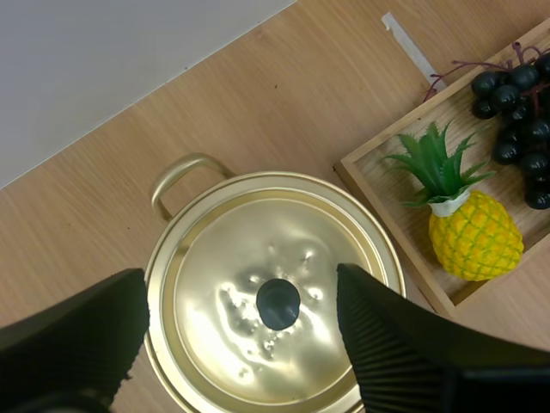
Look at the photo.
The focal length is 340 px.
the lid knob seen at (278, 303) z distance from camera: 189 millimeters
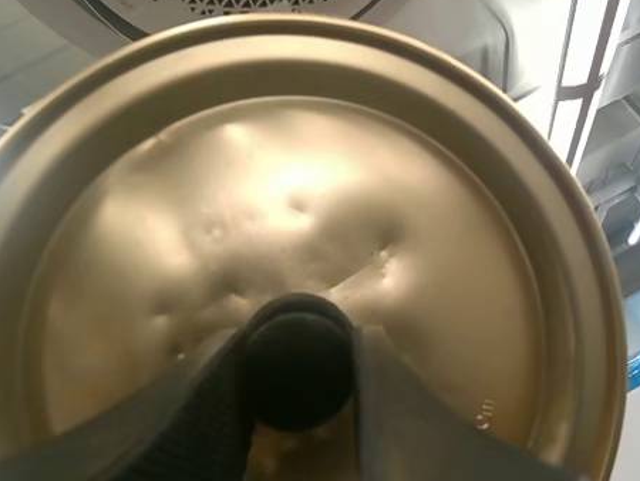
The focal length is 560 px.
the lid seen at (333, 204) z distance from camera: 147 millimeters
